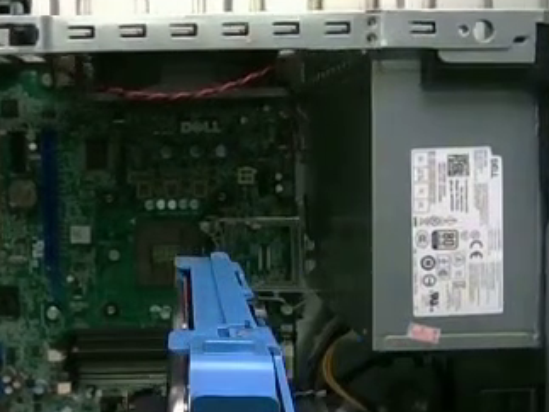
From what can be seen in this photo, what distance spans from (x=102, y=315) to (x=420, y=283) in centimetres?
21.9

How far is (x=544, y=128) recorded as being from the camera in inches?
12.63

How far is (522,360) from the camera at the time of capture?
339mm

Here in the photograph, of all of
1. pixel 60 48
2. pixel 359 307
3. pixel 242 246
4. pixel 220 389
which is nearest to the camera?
pixel 220 389

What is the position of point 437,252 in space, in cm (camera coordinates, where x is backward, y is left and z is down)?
(-32.3, -7.3, 2.1)

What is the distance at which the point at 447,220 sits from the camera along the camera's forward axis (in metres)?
0.323

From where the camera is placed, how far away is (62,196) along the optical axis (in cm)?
42.9

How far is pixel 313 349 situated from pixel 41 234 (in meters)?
0.198

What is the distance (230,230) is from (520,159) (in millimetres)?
190

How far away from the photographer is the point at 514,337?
1.091 feet

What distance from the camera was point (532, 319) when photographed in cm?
33.3

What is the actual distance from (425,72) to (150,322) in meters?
0.245

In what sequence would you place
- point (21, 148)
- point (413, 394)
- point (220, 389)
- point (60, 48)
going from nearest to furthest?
point (220, 389)
point (60, 48)
point (21, 148)
point (413, 394)

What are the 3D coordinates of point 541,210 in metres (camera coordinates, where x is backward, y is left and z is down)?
(-0.327, -0.120, 0.001)

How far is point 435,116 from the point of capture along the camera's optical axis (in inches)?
12.49

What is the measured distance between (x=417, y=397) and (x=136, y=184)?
242mm

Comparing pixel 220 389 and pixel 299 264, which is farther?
pixel 299 264

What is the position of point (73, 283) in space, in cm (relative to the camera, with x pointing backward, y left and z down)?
(-43.6, 13.3, 5.2)

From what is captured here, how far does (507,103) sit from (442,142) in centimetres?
3.4

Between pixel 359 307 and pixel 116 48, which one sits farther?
pixel 359 307

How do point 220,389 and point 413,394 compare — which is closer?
point 220,389

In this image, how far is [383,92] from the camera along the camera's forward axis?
12.31 inches

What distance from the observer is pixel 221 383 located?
0.131m
